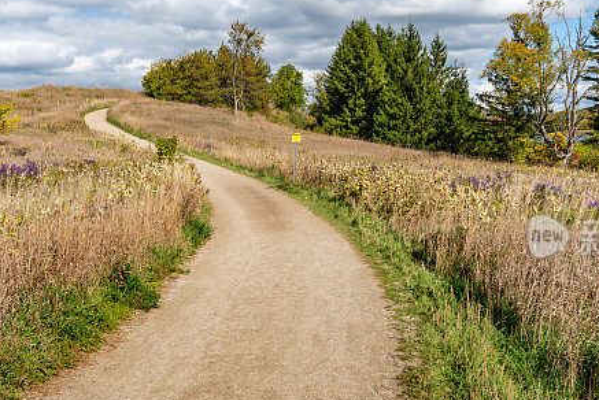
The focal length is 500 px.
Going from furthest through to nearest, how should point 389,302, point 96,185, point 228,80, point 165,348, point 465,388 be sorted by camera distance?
point 228,80 → point 96,185 → point 389,302 → point 165,348 → point 465,388

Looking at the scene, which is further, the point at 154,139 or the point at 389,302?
the point at 154,139

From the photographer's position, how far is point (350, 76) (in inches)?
2063

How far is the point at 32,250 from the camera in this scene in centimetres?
610

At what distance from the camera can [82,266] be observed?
6630 millimetres

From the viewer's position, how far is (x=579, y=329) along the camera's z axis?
5411 millimetres

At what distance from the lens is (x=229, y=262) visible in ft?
31.1

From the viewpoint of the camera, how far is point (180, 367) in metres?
5.21

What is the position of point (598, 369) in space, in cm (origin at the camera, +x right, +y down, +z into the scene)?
(292, 167, 486)

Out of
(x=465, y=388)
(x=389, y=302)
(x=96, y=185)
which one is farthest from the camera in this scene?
(x=96, y=185)

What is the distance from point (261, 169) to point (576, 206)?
15.7 m

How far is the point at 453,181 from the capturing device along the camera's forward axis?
519 inches

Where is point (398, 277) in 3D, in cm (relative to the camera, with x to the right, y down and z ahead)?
(168, 135, 852)

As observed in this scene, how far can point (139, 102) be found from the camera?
70.0 m

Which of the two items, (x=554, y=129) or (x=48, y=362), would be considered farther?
(x=554, y=129)

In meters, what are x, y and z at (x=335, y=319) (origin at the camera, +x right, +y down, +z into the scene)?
(0.47, 1.63, 6.63)

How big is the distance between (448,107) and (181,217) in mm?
42452

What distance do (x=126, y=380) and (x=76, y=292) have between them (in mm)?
1897

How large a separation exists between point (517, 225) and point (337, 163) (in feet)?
34.5

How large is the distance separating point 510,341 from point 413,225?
5.61m

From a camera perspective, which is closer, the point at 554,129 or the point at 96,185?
the point at 96,185

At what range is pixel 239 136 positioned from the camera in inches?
1673

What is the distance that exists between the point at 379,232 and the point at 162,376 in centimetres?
750
